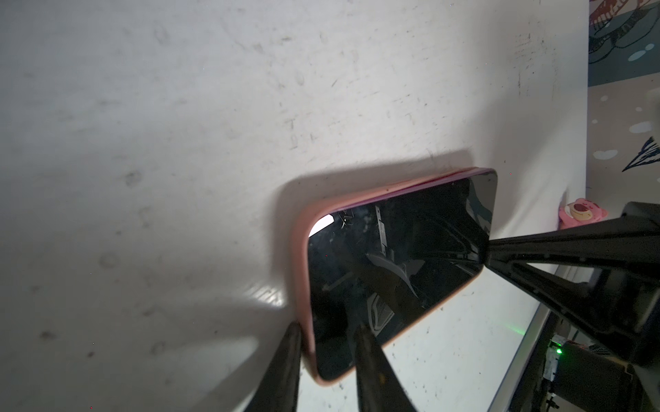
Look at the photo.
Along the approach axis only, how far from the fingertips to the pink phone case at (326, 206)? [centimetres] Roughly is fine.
2 cm

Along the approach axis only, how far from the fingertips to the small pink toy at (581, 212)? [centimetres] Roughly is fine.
19 cm

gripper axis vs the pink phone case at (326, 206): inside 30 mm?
No

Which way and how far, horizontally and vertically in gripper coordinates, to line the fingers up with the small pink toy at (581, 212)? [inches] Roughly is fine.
Right: 13 in and down: 2 in

